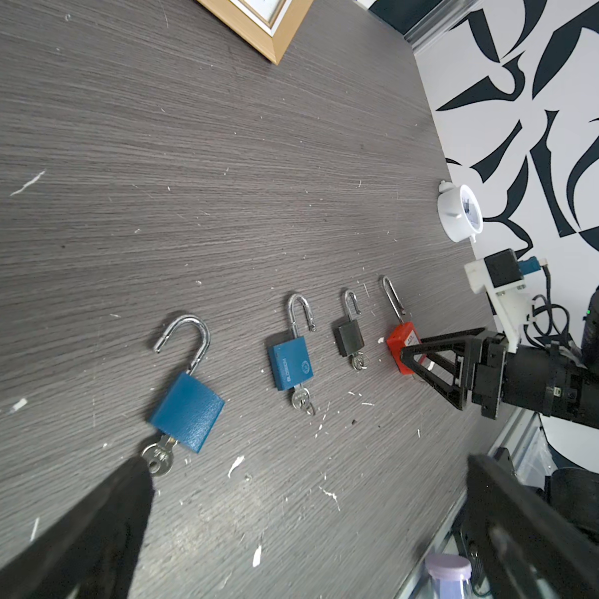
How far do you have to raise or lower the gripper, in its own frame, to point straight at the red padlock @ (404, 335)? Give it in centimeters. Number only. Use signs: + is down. 13.7
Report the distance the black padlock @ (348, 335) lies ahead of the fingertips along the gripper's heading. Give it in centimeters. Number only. 22.1
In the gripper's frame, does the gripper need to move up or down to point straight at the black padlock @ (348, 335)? down
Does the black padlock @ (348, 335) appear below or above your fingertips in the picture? above
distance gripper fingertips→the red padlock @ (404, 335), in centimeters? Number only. 32.3
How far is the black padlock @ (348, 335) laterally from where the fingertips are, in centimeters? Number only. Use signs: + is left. -4.8
